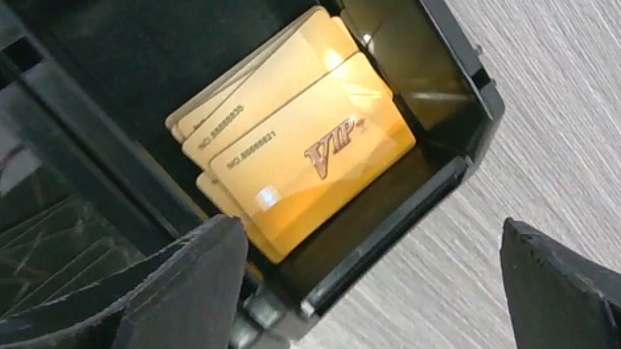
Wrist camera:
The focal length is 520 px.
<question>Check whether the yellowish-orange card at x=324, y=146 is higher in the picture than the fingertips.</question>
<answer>yes</answer>
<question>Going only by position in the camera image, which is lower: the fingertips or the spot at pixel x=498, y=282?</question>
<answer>the spot at pixel x=498, y=282</answer>
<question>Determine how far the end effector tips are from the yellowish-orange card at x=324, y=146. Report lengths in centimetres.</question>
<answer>9.4</answer>
